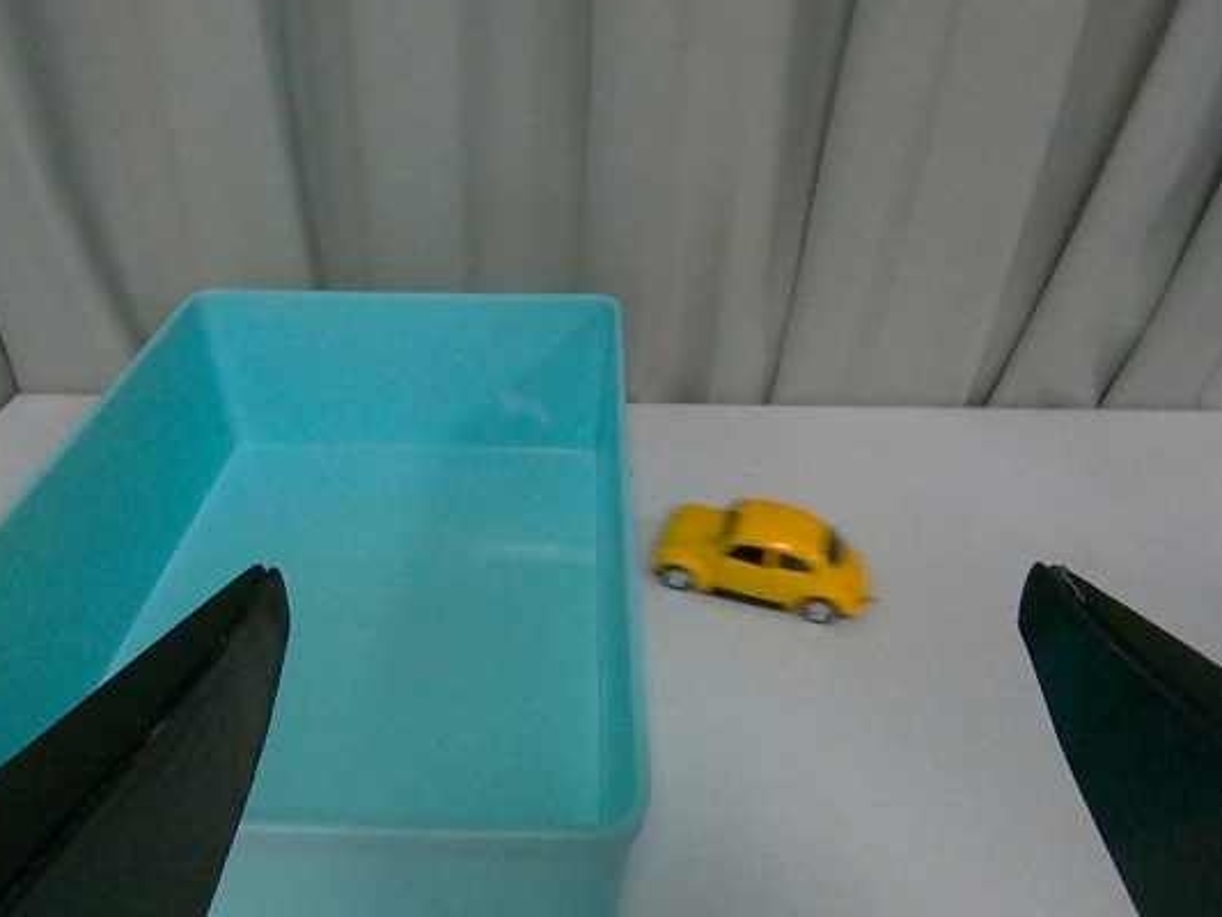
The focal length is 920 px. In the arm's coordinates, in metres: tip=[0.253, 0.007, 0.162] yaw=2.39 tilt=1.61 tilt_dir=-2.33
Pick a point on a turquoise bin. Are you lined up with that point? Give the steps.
Turquoise bin: pixel (400, 597)
Going straight down, the gripper lands: below the picture
Error right in the picture ≈ -0.079 m
Error up in the picture ≈ 0.268 m
Picture right, in the arm's axes = (cos(yaw), sin(yaw)) = (cos(2.39), sin(2.39)) = (-0.731, 0.683)
Picture up, in the arm's axes = (-sin(yaw), cos(yaw)) = (-0.683, -0.731)
Move = error right × picture right + error up × picture up = -0.079 × (-0.731, 0.683) + 0.268 × (-0.683, -0.731) = (-0.125, -0.250) m
Target = tip + move = (0.253, 0.007) + (-0.125, -0.250) = (0.128, -0.243) m
Distance to move = √((-0.125)² + (-0.250)²) = 0.280 m
Lined up (within 0.02 m)? 0.280 ≥ 0.02, so no
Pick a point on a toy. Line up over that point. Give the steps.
Toy: pixel (762, 560)
Going straight down, the gripper lands: below the picture
Error right in the picture ≈ 0.097 m
Error up in the picture ≈ 0.273 m
Picture right, in the arm's axes = (cos(yaw), sin(yaw)) = (cos(2.39), sin(2.39)) = (-0.731, 0.683)
Picture up, in the arm's axes = (-sin(yaw), cos(yaw)) = (-0.683, -0.731)
Move = error right × picture right + error up × picture up = 0.097 × (-0.731, 0.683) + 0.273 × (-0.683, -0.731) = (-0.257, -0.133) m
Target = tip + move = (0.253, 0.007) + (-0.257, -0.133) = (-0.004, -0.126) m
Distance to move = √((-0.257)² + (-0.133)²) = 0.289 m
Lined up before the move (within 0.02 m)? 0.289 ≥ 0.02, so no
